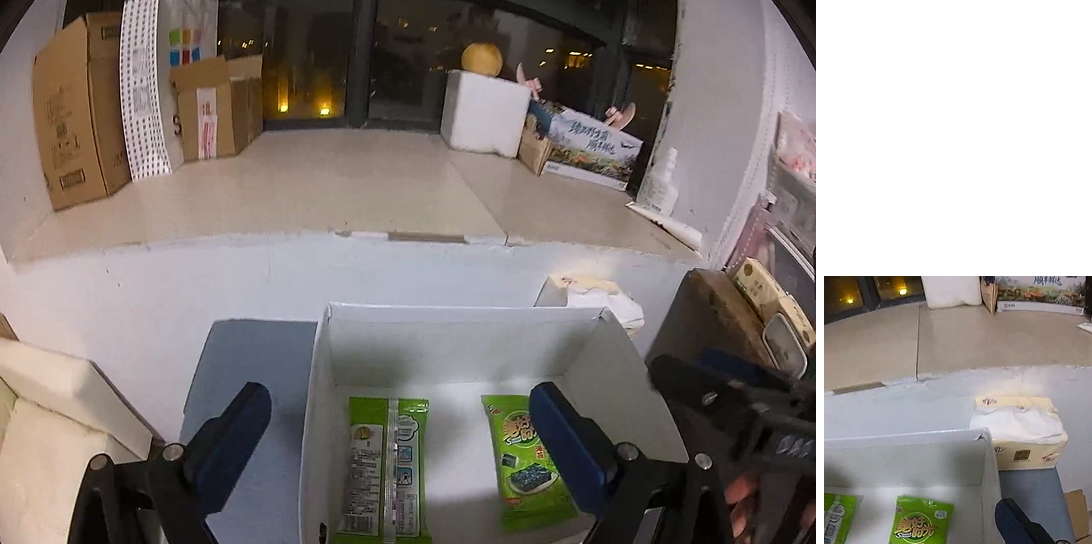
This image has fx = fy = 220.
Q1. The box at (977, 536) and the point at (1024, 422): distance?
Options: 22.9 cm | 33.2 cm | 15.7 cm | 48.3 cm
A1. 15.7 cm

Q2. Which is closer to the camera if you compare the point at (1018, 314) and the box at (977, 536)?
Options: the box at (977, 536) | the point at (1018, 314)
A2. the box at (977, 536)

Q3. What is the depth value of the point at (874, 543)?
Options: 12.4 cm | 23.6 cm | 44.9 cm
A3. 23.6 cm

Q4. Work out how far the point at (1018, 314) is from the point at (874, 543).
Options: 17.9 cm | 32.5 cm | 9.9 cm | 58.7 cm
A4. 58.7 cm

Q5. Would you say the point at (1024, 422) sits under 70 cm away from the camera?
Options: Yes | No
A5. Yes

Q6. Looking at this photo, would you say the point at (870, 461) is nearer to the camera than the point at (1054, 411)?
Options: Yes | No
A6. Yes

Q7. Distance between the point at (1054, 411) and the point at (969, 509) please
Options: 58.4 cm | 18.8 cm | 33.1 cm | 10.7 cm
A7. 18.8 cm

